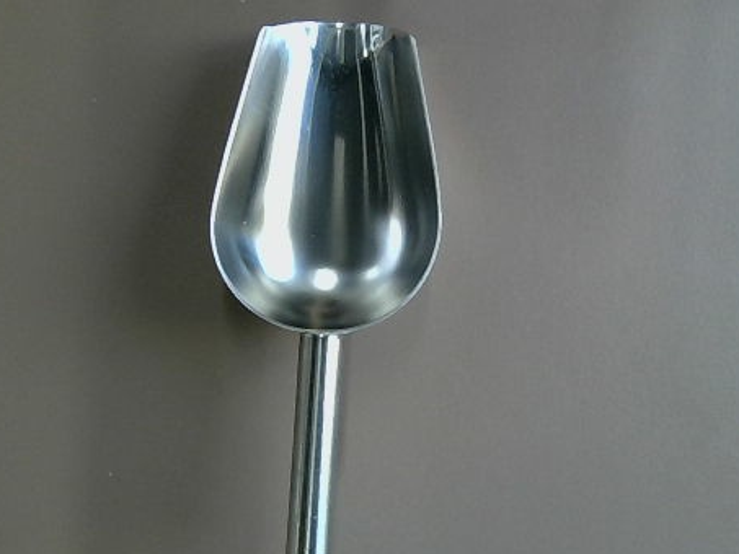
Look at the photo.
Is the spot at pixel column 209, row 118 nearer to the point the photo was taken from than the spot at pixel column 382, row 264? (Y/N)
N
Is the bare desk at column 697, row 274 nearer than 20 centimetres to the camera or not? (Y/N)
N
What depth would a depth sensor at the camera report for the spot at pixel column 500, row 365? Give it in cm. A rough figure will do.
36 centimetres
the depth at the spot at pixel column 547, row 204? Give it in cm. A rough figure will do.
35 centimetres
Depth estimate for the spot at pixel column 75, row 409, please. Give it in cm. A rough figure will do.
36 centimetres
